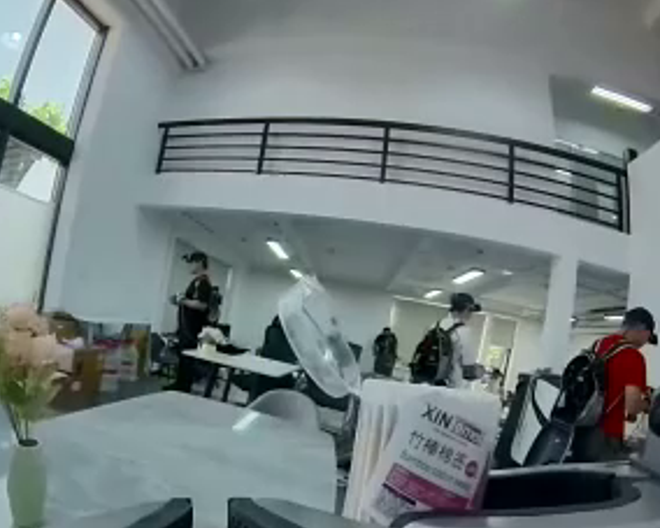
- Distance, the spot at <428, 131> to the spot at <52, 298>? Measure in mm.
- about 4716 millimeters
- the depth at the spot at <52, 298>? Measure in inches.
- about 115.8 inches
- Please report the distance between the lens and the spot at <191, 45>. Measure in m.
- about 4.469 meters
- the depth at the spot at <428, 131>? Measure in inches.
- about 171.5 inches
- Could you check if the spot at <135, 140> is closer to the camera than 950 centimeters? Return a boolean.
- true
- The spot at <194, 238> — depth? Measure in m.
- about 5.857 meters
